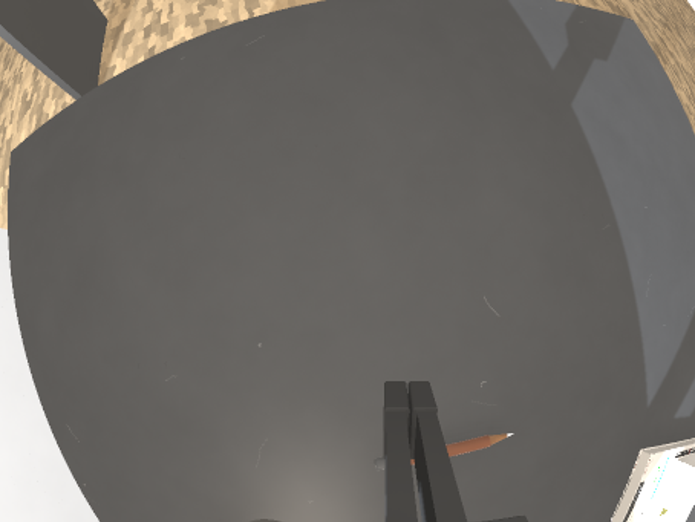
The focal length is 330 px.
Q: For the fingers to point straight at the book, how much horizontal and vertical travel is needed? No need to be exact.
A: right by 27 centimetres / down by 19 centimetres
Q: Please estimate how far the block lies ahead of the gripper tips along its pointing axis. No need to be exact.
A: 5 centimetres
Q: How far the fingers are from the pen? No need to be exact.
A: 10 centimetres
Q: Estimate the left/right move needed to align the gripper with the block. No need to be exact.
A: right by 32 centimetres
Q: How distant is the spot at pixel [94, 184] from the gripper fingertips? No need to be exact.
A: 26 centimetres
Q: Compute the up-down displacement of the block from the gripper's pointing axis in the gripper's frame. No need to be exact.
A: down by 18 centimetres
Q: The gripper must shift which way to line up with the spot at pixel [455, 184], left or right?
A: right
